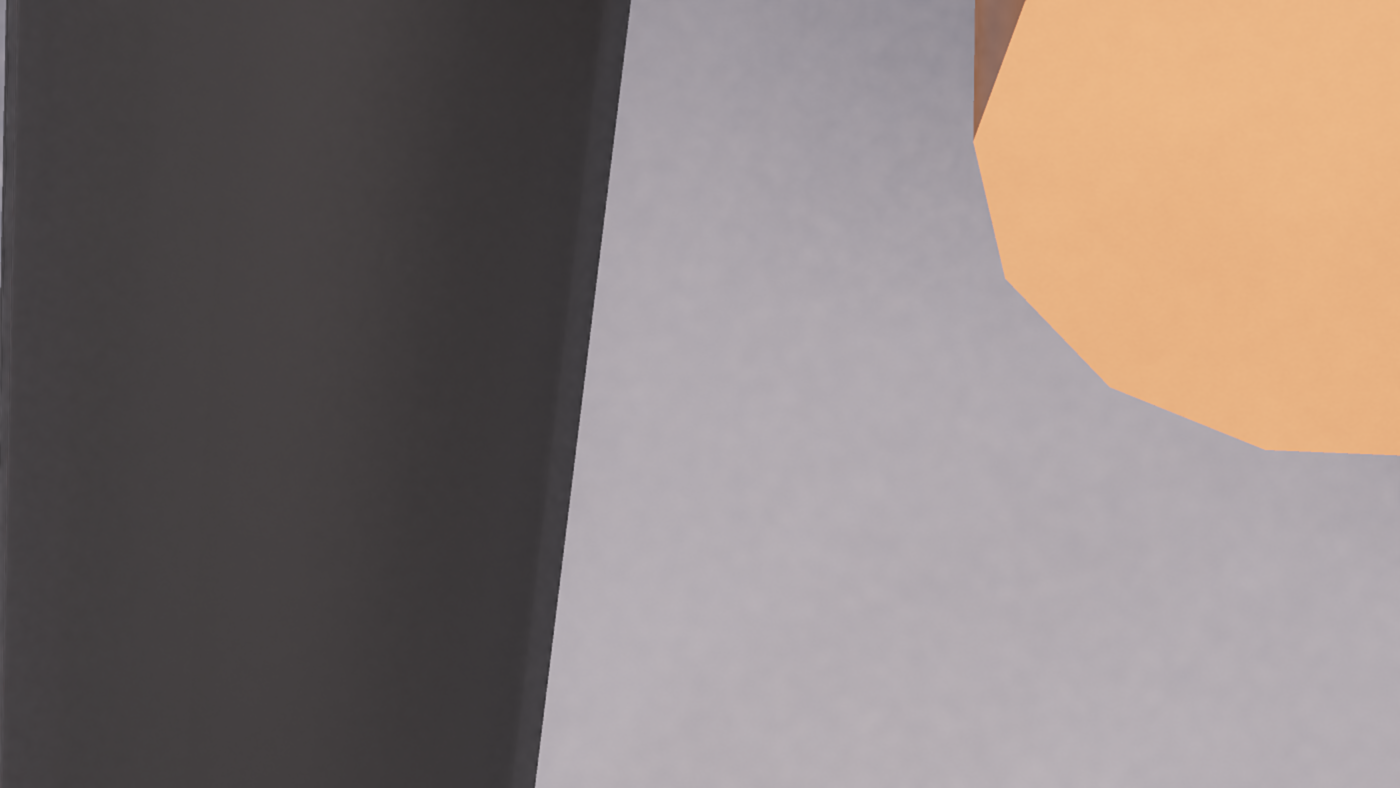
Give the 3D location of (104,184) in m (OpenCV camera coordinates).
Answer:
(-0.077, -0.027, 0.703)

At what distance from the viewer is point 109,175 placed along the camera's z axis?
702 mm

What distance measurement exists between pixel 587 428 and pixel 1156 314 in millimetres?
563

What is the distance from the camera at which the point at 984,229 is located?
1326mm

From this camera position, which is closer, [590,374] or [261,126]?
[261,126]

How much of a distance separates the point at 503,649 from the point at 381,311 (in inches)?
3.24

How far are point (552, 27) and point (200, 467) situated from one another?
8.2cm

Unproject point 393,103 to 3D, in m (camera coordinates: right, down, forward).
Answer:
(-0.038, -0.036, 0.684)

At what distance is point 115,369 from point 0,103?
25.13 inches

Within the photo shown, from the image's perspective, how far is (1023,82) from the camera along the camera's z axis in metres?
0.69

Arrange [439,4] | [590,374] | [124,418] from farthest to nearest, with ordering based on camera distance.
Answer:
[590,374] > [124,418] > [439,4]

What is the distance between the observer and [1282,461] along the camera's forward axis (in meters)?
1.27

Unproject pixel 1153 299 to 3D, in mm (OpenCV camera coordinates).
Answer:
(59, -12, 714)

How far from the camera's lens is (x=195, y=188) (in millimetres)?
695

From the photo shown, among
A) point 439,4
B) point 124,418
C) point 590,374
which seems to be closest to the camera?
point 439,4

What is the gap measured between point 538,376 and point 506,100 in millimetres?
59

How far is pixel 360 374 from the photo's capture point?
71.6 cm

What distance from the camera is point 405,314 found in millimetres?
711

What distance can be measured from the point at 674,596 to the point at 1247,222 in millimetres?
539

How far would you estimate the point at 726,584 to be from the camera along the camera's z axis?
1236 mm

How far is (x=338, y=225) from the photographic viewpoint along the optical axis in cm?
69.7

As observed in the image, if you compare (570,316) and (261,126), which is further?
(570,316)
